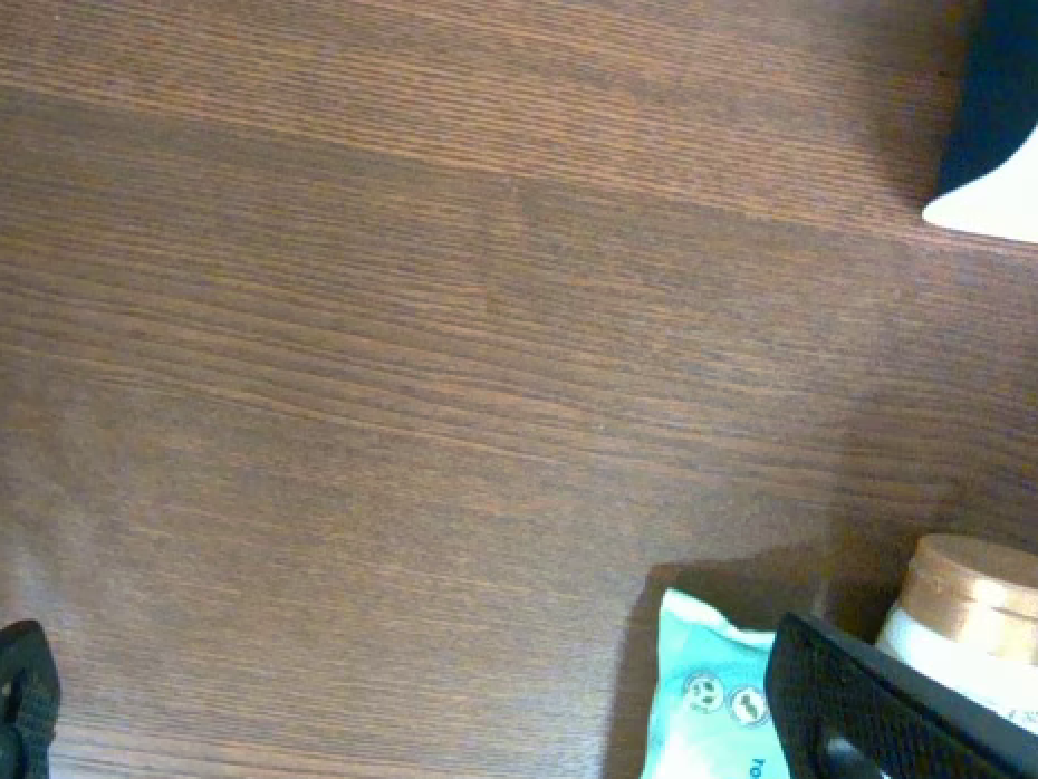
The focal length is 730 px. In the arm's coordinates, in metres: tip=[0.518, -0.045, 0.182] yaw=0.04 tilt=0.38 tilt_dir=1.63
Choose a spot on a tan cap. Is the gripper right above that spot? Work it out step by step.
Tan cap: at (1003, 601)
Where the gripper would land: (416, 449)
Offset right in the image ≈ 0.197 m
Offset up in the image ≈ -0.041 m
Image right, in the arm's axes = (cos(yaw), sin(yaw)) = (cos(0.04), sin(0.04)) = (0.999, 0.040)
Image up, in the arm's axes = (-sin(yaw), cos(yaw)) = (-0.040, 0.999)
Move = offset right * image right + offset up * image up = 0.197 * (0.999, 0.040) + (-0.041) * (-0.040, 0.999) = (0.198, -0.033) m
New position = tip + move = (0.518, -0.045) + (0.198, -0.033) = (0.716, -0.078) m
Length of the move = sqrt(0.198^2 + (-0.033)^2) = 0.201 m
Lined up (within 0.02 m)? 0.201 >= 0.02, so no
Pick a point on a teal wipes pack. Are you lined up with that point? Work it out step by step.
Teal wipes pack: at (715, 762)
Where the gripper would land: (416, 449)
Offset right in the image ≈ 0.111 m
Offset up in the image ≈ -0.109 m
Image right, in the arm's axes = (cos(yaw), sin(yaw)) = (cos(0.04), sin(0.04)) = (0.999, 0.040)
Image up, in the arm's axes = (-sin(yaw), cos(yaw)) = (-0.040, 0.999)
Move = offset right * image right + offset up * image up = 0.111 * (0.999, 0.040) + (-0.109) * (-0.040, 0.999) = (0.115, -0.104) m
New position = tip + move = (0.518, -0.045) + (0.115, -0.104) = (0.633, -0.149) m
Length of the move = sqrt(0.115^2 + (-0.104)^2) = 0.155 m
Lined up (within 0.02 m)? 0.155 >= 0.02, so no
